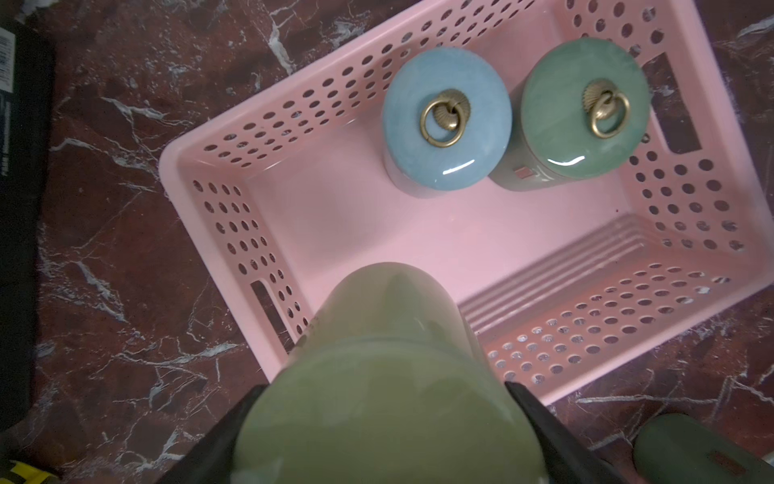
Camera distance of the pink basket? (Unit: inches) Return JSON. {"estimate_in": 10}
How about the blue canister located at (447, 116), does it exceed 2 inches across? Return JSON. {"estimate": true}
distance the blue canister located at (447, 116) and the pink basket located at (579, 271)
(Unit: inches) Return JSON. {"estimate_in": 8}
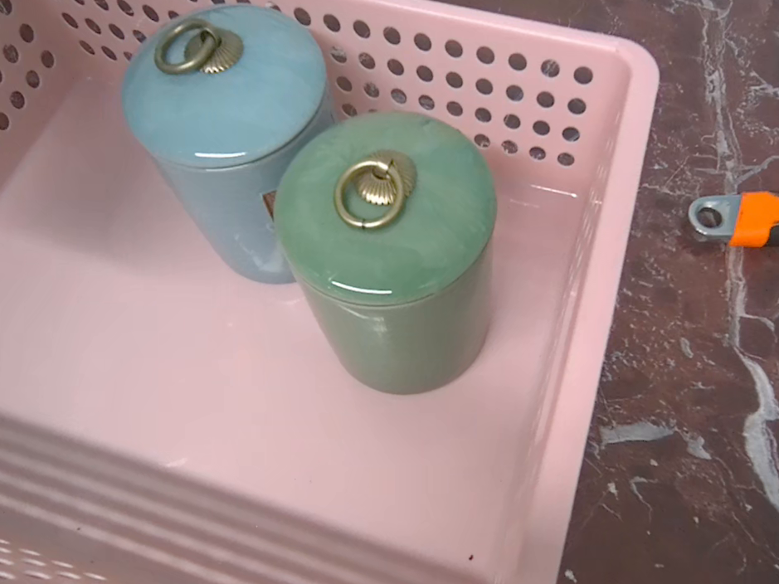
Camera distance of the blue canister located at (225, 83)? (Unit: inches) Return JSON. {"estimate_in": 8}
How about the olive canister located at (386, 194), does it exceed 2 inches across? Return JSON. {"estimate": true}
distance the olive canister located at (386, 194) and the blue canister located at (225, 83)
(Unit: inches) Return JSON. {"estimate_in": 3}
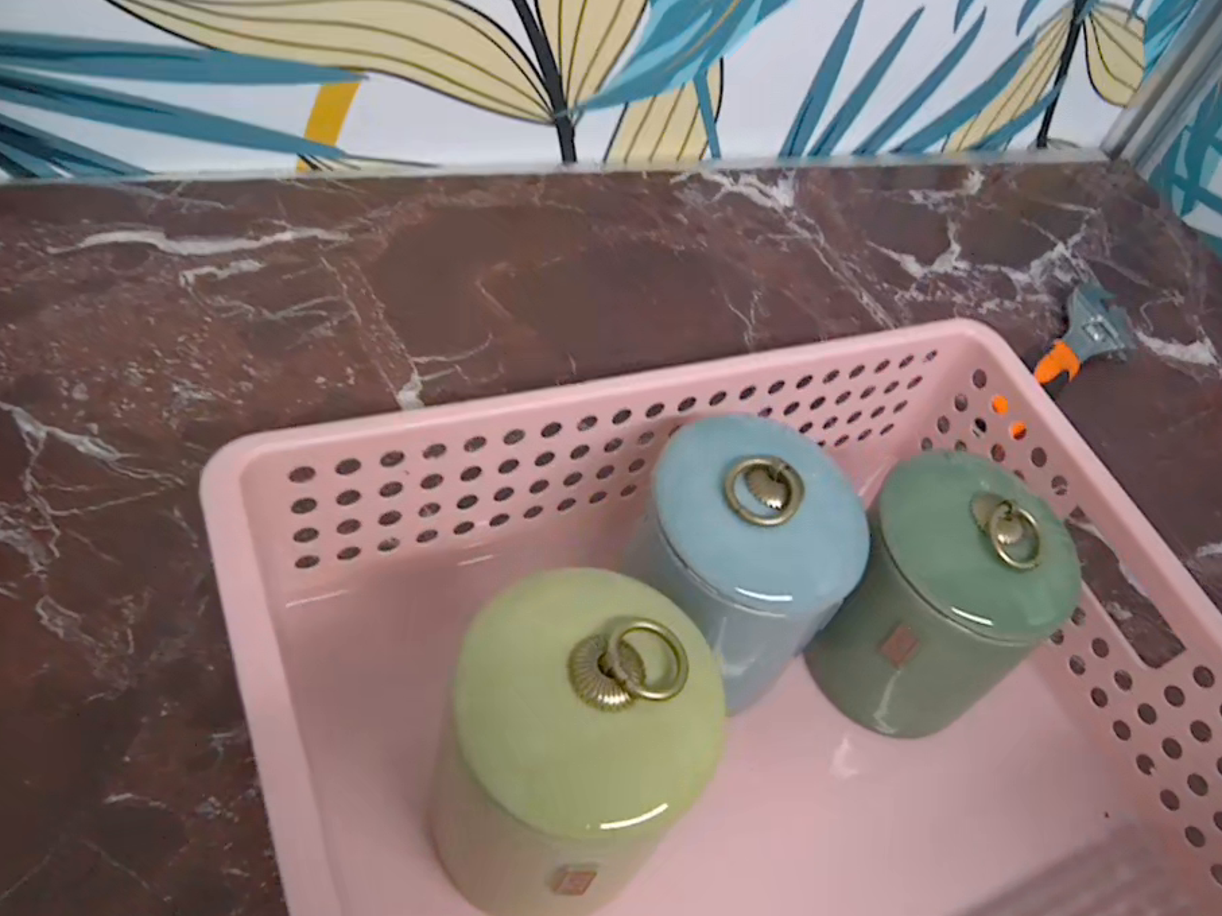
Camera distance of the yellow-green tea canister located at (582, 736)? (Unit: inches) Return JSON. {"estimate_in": 10}
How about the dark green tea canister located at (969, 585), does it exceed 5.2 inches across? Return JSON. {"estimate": false}
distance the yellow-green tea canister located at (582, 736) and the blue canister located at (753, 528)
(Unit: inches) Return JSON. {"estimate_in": 4}
